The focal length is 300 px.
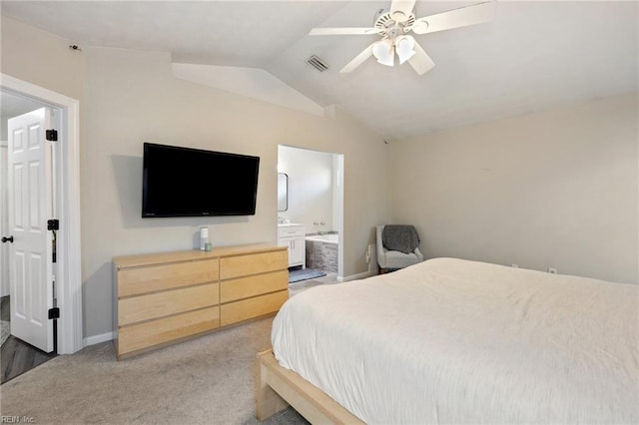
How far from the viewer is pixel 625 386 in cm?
88

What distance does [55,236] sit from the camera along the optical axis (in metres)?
2.46

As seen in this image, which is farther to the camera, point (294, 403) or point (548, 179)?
point (548, 179)

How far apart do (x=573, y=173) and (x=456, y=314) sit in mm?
3207

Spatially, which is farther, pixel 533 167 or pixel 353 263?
pixel 353 263

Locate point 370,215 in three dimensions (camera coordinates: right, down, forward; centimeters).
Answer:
(88, 6, 507)

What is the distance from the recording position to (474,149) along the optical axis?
429cm

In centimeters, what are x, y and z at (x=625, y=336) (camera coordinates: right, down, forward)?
(127, 52, 123)

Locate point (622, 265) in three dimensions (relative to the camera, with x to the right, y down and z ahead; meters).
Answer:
(3.27, 0.58, 3.20)

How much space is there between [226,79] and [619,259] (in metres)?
4.82

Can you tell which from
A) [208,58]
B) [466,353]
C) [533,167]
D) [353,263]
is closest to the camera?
[466,353]

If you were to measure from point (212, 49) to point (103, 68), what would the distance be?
0.98m

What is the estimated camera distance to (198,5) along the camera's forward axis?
7.42 ft

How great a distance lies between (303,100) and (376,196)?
2.05m

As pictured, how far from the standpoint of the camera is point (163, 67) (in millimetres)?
2955

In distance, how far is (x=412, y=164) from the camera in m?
5.03

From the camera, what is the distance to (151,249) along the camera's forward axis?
2.93 metres

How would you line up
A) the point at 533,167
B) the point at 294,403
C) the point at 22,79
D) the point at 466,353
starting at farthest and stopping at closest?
1. the point at 533,167
2. the point at 22,79
3. the point at 294,403
4. the point at 466,353

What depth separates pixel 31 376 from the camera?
7.00 feet

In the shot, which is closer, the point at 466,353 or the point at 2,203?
the point at 466,353

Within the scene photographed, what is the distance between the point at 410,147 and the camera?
5055 mm

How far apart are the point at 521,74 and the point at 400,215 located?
2.69m

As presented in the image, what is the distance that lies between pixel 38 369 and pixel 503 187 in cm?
519
